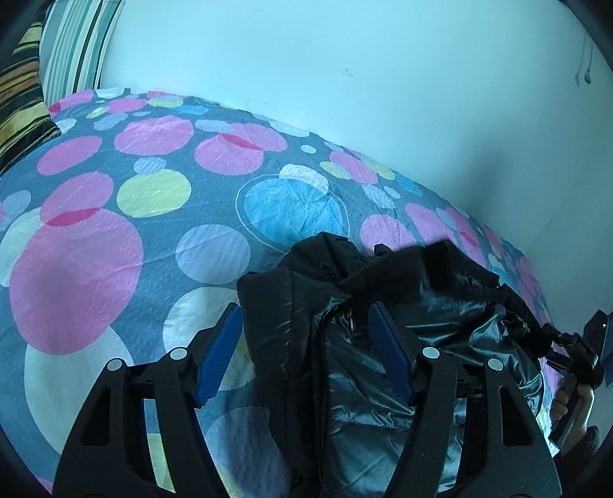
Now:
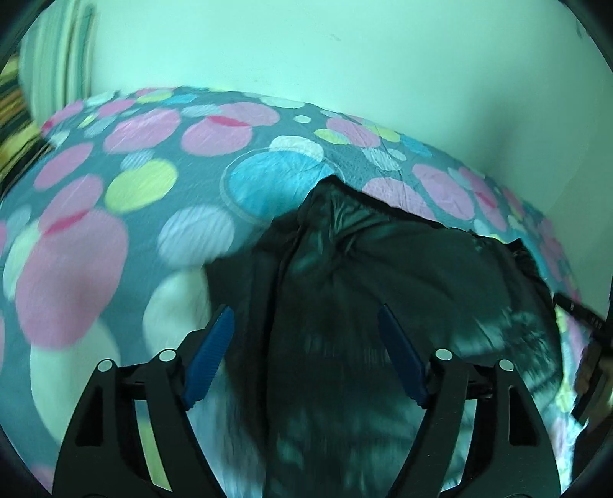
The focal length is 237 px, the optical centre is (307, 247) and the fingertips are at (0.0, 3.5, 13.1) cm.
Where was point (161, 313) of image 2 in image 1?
[181, 326]
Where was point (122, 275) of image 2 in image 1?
[138, 283]
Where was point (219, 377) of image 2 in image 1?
[242, 390]
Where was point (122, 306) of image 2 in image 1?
[138, 314]
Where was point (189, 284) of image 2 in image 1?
[209, 299]
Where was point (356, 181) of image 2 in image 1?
[357, 216]
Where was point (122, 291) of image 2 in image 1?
[138, 299]
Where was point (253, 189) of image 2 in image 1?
[266, 214]
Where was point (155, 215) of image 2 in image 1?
[171, 227]
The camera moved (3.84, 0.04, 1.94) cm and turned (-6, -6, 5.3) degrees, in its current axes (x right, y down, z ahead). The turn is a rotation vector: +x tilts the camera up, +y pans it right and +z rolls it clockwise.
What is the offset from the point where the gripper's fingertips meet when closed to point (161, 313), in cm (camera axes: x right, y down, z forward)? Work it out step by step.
In image 1: (181, 326)
Lens distortion: too large to triangulate
Estimated depth ≈ 15.2 cm
Right of the camera ≈ -11.4 cm
Down from the camera ≈ 5.2 cm
Offset = (right, down, depth) - fingertips = (-11.4, 5.2, 15.2) - (0.0, 3.5, 13.1) = (-11.4, 1.7, 2.1) cm
Between the fingers? no
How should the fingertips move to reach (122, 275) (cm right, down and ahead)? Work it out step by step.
In image 1: (138, 283)
Lens distortion: too large to triangulate
Estimated depth ≈ 15.9 cm
Right of the camera ≈ -16.2 cm
Down from the camera ≈ 2.5 cm
Offset = (right, down, depth) - fingertips = (-16.2, 2.5, 15.9) - (0.0, 3.5, 13.1) = (-16.2, -1.0, 2.8) cm
Between the fingers? no
